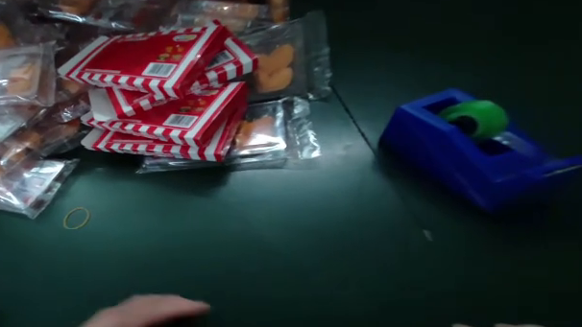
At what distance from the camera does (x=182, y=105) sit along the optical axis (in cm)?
40.5

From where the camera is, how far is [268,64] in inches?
20.11

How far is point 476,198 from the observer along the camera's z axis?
0.378 meters

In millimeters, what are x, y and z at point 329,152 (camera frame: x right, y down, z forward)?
(42, -17, 438)

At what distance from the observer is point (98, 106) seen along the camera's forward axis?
0.409 m

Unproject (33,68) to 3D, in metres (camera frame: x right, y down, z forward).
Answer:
(-0.386, -0.213, 0.404)

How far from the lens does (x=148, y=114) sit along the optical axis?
40.6 centimetres

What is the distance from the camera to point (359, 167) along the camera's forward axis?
42.4cm

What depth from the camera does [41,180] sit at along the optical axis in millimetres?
381

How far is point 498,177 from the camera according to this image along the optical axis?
1.166ft

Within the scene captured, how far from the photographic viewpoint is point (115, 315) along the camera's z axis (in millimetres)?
187
